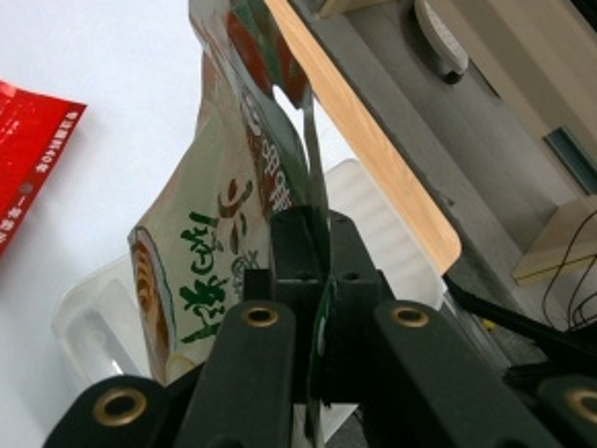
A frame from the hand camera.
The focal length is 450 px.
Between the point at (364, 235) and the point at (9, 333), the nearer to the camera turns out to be the point at (9, 333).
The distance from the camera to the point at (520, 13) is 124.3 cm.
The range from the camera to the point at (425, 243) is 51.3 cm.
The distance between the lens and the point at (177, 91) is 38.9 cm.
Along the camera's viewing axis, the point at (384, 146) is 54.0 cm out.
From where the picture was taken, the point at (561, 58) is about 122.7 cm away.
